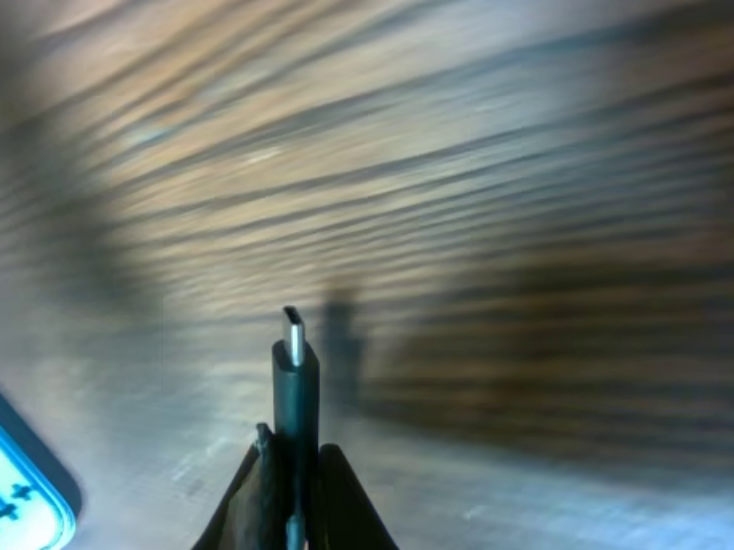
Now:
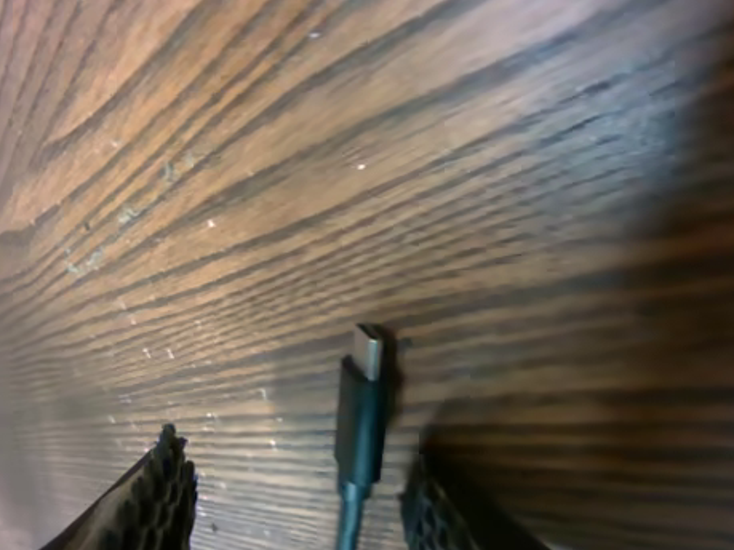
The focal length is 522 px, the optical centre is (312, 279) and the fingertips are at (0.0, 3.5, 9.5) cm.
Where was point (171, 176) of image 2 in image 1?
[210, 96]
